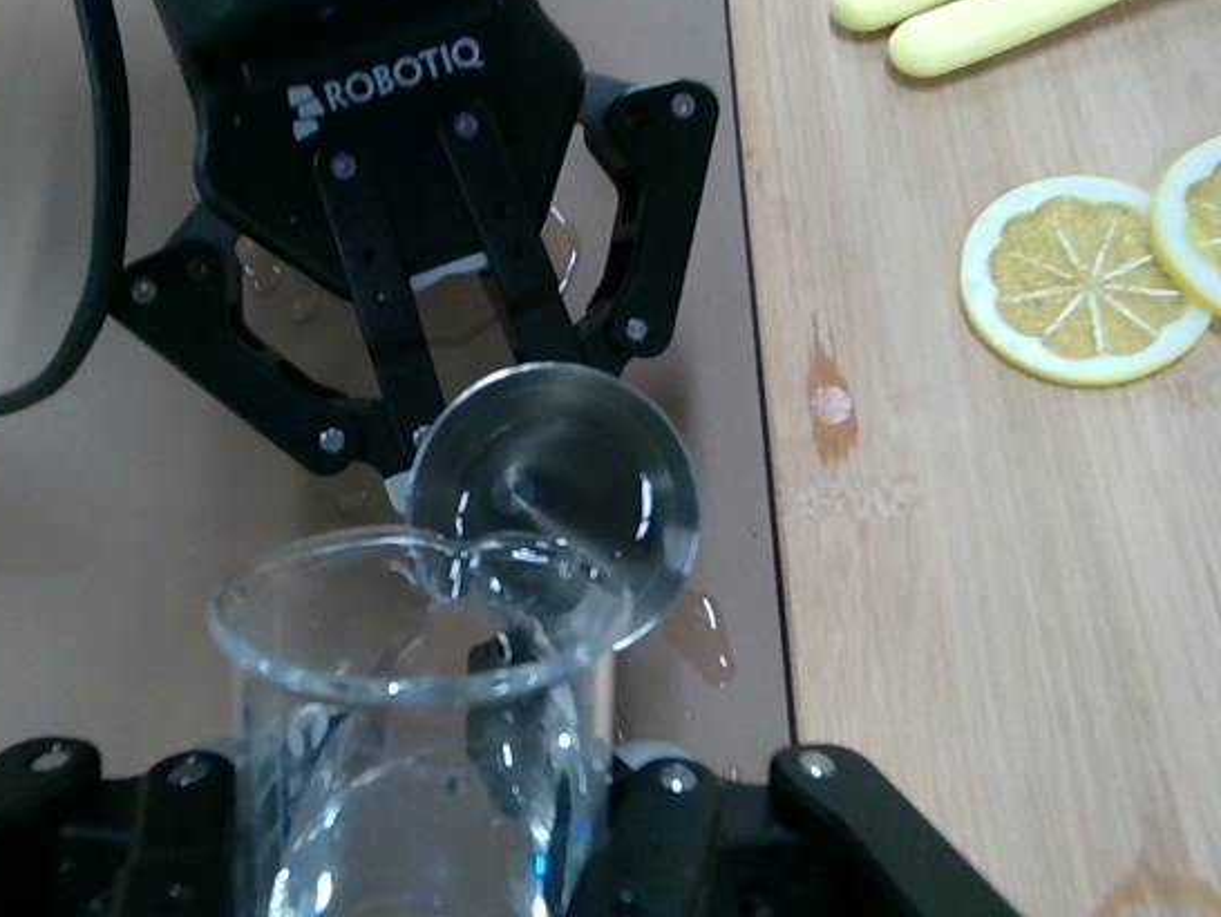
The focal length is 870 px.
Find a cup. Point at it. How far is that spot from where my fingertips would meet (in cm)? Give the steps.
Where the fingertips would meet: pixel (453, 699), depth: about 16.4 cm
Cup: pixel (423, 772), depth: about 9.7 cm
Ahead = object depth - fingertip depth = 9.7 - 16.4 = -6.7 cm
Right of the fingertips: about 0.1 cm
Down from the fingertips: about -1.6 cm
Total distance = sqrt(ahead^2 + right^2 + down^2) = sqrt((-6.7)^2 + 0.1^2 + (-1.6)^2) = 6.9 cm
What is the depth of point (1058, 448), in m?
0.213
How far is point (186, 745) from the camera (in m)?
0.271
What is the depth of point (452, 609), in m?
0.148
